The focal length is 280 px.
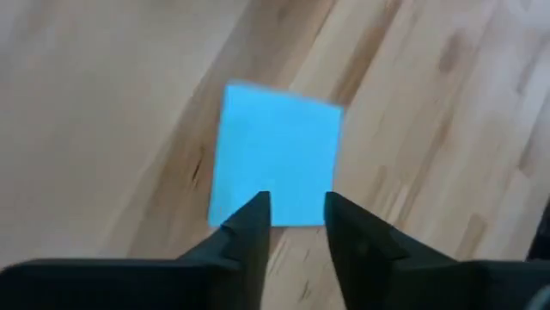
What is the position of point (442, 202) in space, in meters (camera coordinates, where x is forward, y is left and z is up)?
(0.250, -0.150, -0.041)

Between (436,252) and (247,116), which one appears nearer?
(436,252)

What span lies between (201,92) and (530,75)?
34.8 centimetres

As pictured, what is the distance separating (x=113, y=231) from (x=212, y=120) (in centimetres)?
7.5

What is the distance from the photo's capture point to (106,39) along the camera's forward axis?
128 millimetres

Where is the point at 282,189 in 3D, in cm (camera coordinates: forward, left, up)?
(17.5, -0.3, -2.0)

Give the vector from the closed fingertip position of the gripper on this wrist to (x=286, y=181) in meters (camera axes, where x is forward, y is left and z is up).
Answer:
(0.067, 0.004, 0.004)

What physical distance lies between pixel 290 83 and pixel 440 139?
0.505 feet

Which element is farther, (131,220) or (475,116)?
(475,116)

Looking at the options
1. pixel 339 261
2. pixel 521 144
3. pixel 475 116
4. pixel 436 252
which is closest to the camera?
pixel 436 252

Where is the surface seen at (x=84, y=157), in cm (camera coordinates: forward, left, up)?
(12.9, 9.0, 0.0)

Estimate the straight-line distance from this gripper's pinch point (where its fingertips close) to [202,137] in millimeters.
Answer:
72

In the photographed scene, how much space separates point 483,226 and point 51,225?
0.356 metres

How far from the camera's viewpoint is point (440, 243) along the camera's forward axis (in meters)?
0.256

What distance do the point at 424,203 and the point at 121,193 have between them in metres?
0.230

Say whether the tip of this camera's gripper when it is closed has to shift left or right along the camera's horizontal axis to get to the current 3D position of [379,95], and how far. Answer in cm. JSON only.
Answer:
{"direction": "right", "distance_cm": 6.5}

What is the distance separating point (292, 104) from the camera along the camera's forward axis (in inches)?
6.81

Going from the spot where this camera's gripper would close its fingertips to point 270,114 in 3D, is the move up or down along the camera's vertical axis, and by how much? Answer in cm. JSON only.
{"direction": "up", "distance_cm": 4.4}

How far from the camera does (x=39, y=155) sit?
0.122 metres

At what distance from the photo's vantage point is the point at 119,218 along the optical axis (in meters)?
0.138

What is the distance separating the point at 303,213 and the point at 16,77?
0.161 metres

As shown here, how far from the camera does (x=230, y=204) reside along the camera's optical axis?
16.1 centimetres

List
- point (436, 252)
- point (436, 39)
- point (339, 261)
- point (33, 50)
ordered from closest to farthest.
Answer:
point (436, 252) < point (339, 261) < point (33, 50) < point (436, 39)

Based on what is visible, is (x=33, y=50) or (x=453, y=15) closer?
(x=33, y=50)

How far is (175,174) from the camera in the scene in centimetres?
14.7

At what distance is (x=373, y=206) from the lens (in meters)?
0.213

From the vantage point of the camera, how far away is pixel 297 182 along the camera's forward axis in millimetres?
180
